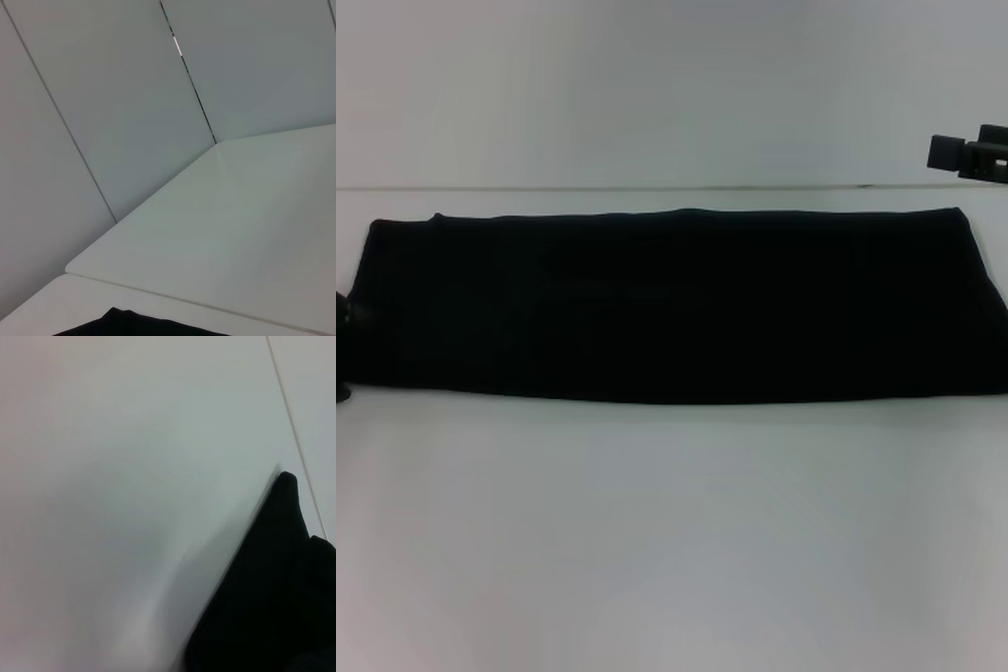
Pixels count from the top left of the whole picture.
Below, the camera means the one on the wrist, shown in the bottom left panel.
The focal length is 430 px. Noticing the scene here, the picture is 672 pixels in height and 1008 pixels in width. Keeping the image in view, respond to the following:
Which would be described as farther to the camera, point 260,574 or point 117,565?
point 260,574

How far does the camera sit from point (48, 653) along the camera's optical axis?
133mm

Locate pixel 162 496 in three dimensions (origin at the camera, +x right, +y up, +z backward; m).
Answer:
(-0.003, 0.004, -0.187)

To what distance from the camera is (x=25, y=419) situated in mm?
134

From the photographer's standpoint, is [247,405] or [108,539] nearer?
[108,539]

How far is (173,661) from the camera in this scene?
183 mm

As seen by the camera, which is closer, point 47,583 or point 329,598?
point 47,583

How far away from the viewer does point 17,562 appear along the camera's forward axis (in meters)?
0.127

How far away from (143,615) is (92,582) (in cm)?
3.1

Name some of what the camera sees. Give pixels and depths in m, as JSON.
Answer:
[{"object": "pale table", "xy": [97, 511], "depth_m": 0.155}]

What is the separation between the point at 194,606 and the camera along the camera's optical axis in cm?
19.9

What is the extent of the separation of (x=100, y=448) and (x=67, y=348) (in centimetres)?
3.6

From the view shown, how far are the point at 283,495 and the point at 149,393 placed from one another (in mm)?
134

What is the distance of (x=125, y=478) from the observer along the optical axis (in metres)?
0.168

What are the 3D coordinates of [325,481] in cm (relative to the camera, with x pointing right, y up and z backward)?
(14.1, 2.0, -38.0)

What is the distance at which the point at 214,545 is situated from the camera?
0.718 feet

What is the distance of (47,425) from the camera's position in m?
0.141

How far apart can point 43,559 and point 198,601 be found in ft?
0.299
